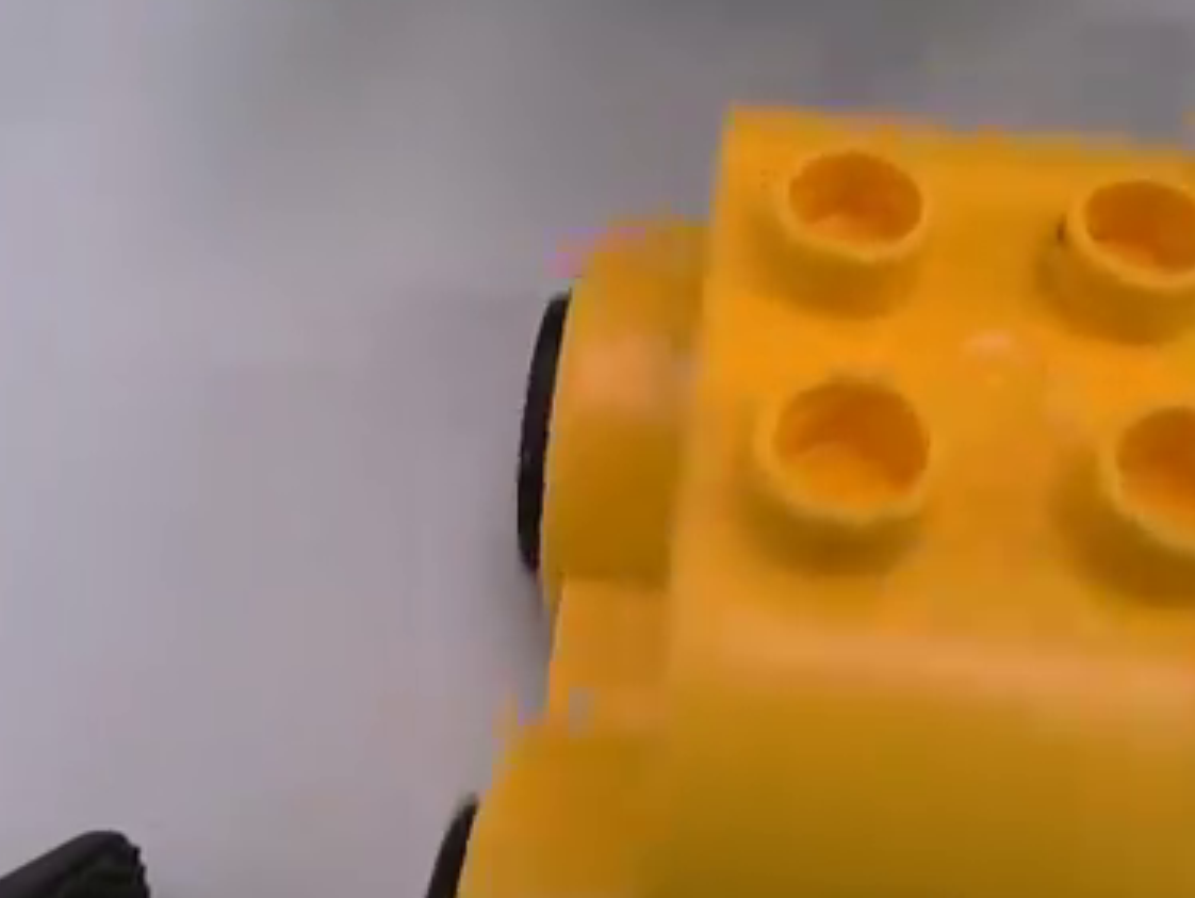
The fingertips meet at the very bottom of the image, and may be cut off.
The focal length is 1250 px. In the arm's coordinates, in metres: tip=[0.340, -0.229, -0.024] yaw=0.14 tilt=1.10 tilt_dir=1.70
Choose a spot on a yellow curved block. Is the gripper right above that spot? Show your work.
Yellow curved block: at (947, 672)
Where the gripper would land: (755, 896)
Gap right in the image ≈ 0.009 m
Gap up in the image ≈ 0.000 m
Image right, in the arm's axes = (cos(yaw), sin(yaw)) = (cos(0.14), sin(0.14)) = (0.990, 0.140)
Image up, in the arm's axes = (-sin(yaw), cos(yaw)) = (-0.140, 0.990)
Move = gap right × image right + gap up × image up = 0.009 × (0.990, 0.140) + 0.000 × (-0.140, 0.990) = (0.009, 0.001) m
New position = tip + move = (0.340, -0.229) + (0.009, 0.001) = (0.349, -0.228) m
Length of the move = √(0.009² + 0.001²) = 0.009 m
Lined up (within 0.02 m)? 0.009 < 0.02, so yes
